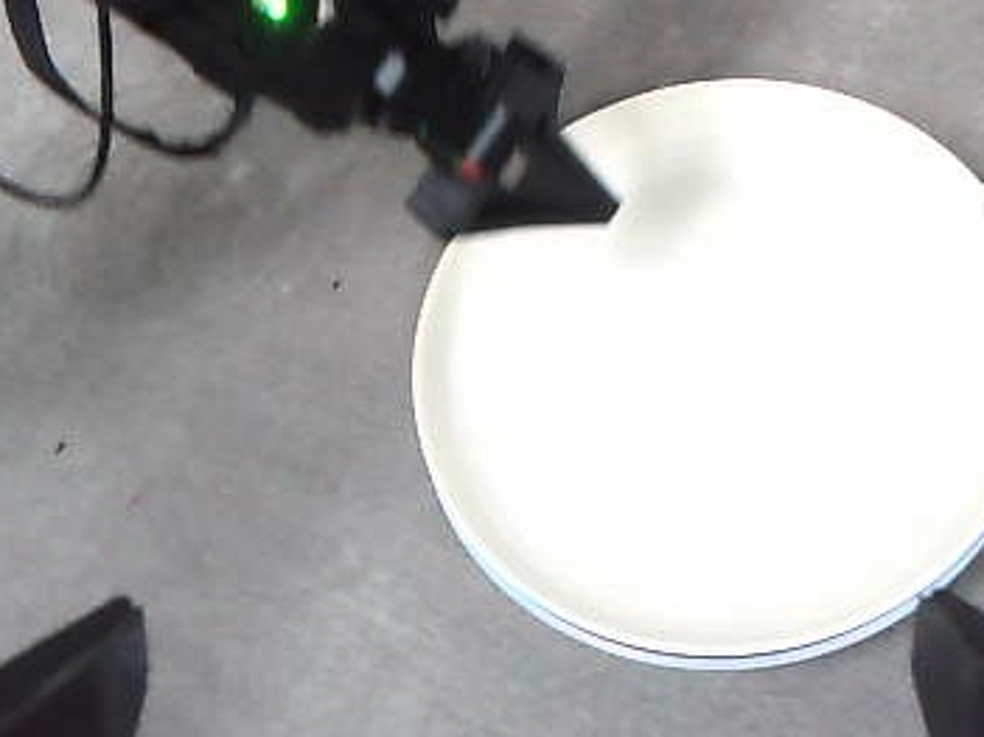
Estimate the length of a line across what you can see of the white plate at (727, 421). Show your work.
True size ~ 20.7 cm
Opposite edges: (511, 596), (956, 161)
Size in pixels = sqrt((956 - 511)**2 + (596 - 161)**2) = 622 px
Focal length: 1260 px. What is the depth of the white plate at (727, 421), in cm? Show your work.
Distance = focal length * true size / size in pixels = 1260 * 20.7 / 622 = 41.9 cm
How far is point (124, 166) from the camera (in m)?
0.542
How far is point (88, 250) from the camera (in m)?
0.525
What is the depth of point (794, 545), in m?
0.394
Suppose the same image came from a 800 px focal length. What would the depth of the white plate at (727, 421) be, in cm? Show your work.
Distance = focal length * true size / size in pixels = 800 * 20.7 / 622 = 26.6 cm
